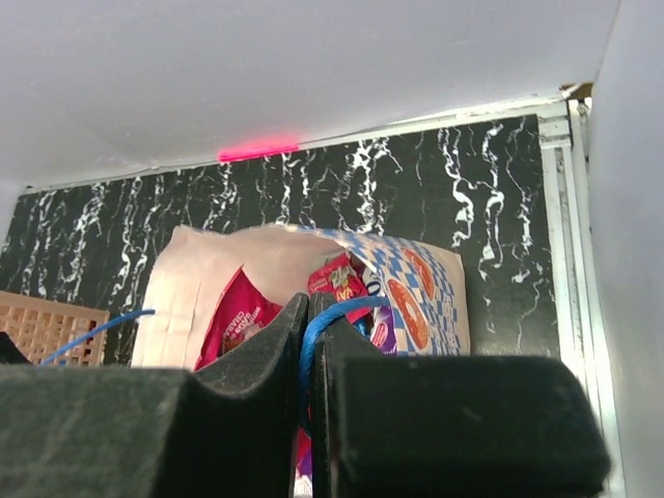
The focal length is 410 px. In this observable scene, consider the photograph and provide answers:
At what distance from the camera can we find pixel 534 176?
524mm

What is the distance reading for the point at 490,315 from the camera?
19.51 inches

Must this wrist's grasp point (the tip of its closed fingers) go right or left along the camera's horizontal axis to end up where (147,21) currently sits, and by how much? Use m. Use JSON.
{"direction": "left", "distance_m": 0.218}

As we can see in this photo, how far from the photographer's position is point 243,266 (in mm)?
387

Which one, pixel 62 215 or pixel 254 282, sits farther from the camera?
pixel 62 215

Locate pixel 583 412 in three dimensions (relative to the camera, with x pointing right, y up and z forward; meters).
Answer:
(0.020, -0.013, 0.032)

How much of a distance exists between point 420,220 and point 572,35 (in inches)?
10.92

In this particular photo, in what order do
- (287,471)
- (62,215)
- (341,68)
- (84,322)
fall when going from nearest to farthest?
(287,471) < (341,68) < (84,322) < (62,215)

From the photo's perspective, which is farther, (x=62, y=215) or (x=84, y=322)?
(x=62, y=215)

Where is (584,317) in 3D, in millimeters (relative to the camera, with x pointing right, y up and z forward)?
(288, -74, 462)

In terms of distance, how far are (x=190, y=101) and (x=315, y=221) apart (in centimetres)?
26.8

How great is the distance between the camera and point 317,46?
1.680ft

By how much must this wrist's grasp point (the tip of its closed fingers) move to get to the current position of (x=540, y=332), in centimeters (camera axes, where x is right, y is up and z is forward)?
(24.8, -7.6, 32.1)

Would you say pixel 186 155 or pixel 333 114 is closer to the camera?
pixel 333 114

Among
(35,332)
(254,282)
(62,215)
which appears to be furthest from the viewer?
(62,215)

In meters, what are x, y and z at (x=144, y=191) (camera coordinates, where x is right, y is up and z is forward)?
(-0.368, 0.120, 0.794)

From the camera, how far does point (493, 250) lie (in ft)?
1.69

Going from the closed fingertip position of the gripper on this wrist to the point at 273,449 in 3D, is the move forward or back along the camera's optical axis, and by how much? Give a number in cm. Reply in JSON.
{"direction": "back", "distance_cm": 7.8}

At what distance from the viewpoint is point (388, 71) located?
543 millimetres

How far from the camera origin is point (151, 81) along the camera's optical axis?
59.1 cm

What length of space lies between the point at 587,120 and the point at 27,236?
1.09 metres

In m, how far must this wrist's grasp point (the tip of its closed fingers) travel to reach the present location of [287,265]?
0.23

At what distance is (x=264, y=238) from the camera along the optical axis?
37.1cm

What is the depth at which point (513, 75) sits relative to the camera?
0.54 m

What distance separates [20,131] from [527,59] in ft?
2.80

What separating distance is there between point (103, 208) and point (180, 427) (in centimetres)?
91.7

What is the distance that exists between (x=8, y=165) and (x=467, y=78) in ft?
3.10
